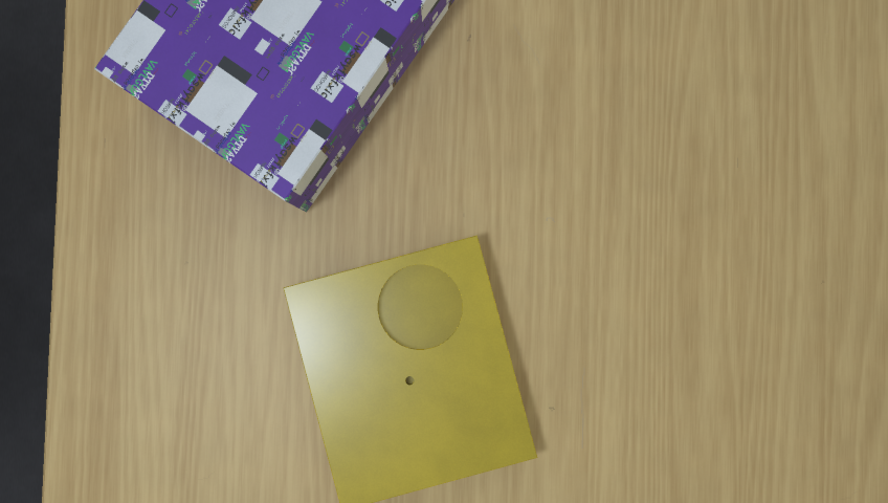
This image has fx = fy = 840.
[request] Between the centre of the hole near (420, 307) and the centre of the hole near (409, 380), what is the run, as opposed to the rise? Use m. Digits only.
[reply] 0.041
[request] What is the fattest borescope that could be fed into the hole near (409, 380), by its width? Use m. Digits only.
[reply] 0.005
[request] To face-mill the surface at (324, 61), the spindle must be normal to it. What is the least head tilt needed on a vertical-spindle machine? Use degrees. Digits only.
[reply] 0
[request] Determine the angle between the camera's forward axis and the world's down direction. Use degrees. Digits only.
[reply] 2
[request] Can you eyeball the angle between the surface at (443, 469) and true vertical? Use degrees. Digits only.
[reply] 90
